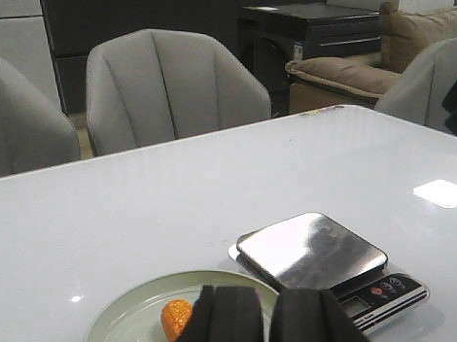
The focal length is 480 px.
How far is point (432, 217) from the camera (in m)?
0.70
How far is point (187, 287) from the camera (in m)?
0.53
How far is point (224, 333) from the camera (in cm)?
9.3
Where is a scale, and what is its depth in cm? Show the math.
Position in the image: (303, 252)
Endpoints: (263, 228), (400, 314)
Span in the image = √((400 - 263)² + (314 - 228)²) = 162 px
Physical span ≈ 19.3 cm
Depth = focal length × physical span / span in the image = 480 × 19.3 / 162 = 57.2 cm
